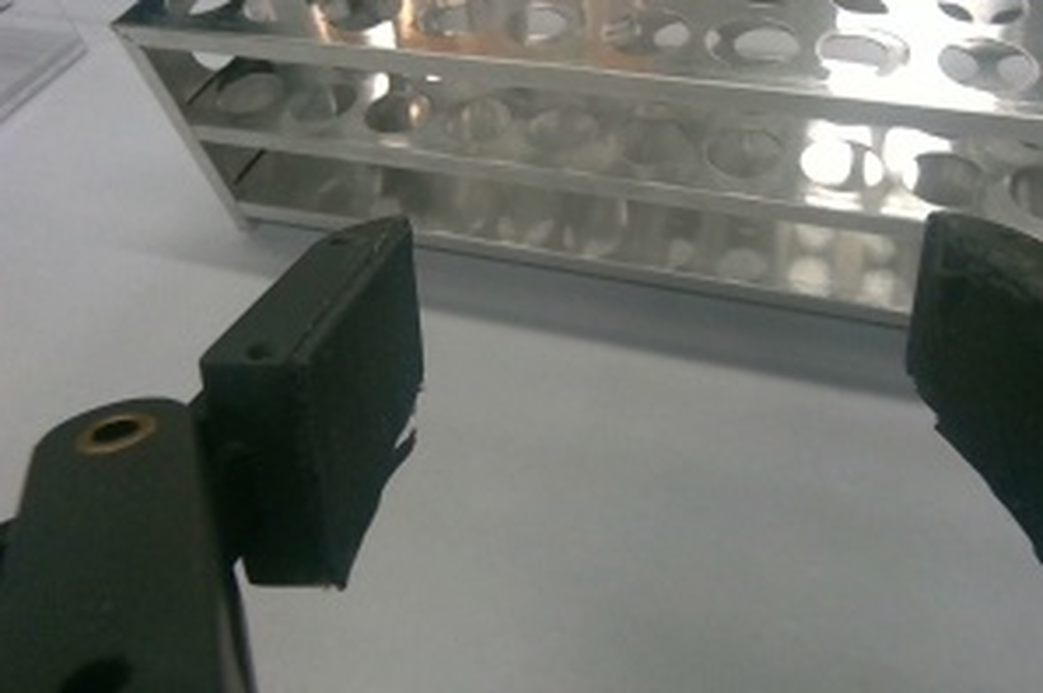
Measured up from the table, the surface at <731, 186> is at 4.8 centimetres.
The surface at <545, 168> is 4.4 centimetres above the table.
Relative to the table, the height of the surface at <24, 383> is 0.0 centimetres.
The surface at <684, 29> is 7.6 centimetres above the table.
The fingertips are 7.7 centimetres off the table.
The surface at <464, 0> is 7.5 centimetres above the table.
